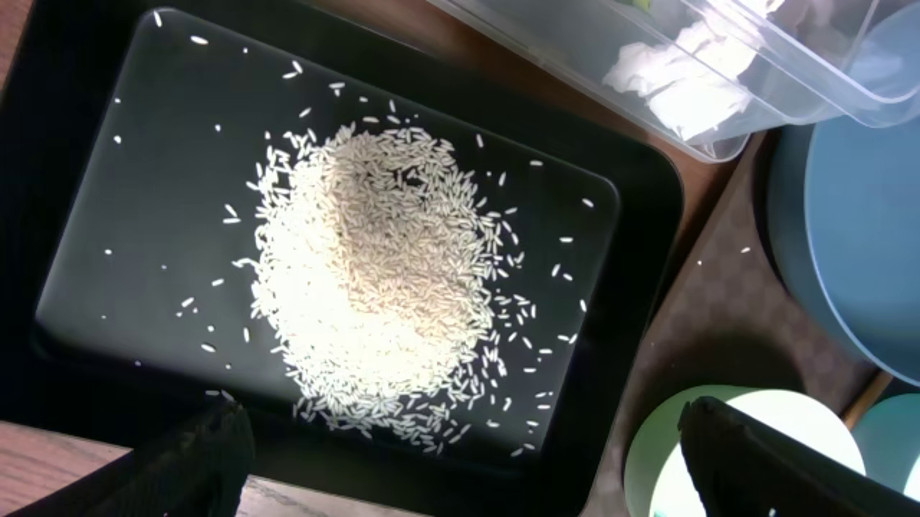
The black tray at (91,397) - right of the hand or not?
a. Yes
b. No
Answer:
b
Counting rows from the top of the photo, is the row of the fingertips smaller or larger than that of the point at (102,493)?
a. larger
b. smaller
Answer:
b
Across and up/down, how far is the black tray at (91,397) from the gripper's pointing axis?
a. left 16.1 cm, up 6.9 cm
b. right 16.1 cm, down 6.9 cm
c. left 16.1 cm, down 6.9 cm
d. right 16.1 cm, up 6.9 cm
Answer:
c
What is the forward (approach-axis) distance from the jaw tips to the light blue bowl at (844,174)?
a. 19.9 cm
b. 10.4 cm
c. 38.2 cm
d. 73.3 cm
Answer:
a
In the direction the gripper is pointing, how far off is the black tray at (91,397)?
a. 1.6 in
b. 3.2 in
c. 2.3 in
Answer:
b
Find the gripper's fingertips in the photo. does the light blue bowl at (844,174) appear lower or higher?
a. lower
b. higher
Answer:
b
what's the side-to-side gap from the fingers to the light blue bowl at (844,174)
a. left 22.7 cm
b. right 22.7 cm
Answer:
b
